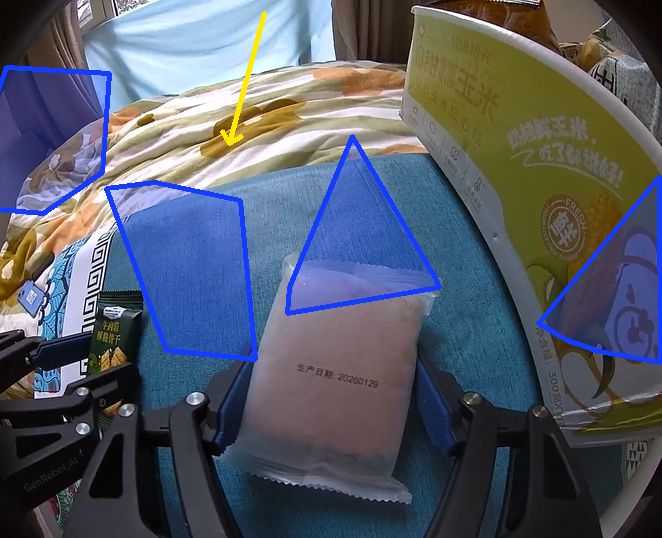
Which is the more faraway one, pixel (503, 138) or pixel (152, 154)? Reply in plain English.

That would be pixel (152, 154).

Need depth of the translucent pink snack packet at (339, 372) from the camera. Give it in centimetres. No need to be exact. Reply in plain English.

Approximately 9 cm.

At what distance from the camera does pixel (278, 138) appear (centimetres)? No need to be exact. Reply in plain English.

It's roughly 45 cm from the lens.

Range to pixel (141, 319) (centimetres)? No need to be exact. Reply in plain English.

It's 13 cm away.

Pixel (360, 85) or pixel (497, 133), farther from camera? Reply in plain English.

My answer is pixel (360, 85).

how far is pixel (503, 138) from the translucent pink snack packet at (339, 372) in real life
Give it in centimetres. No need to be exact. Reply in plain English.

About 14 cm.

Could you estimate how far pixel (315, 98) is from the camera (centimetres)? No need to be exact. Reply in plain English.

I'd estimate 54 cm.

